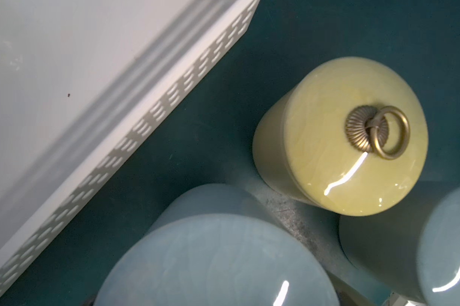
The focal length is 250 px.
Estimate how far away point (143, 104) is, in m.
0.123
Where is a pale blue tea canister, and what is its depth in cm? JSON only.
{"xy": [457, 248], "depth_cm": 13.2}
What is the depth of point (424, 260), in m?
0.134
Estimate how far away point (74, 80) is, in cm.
19.7
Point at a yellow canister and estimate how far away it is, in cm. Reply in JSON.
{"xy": [342, 135], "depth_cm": 12.4}
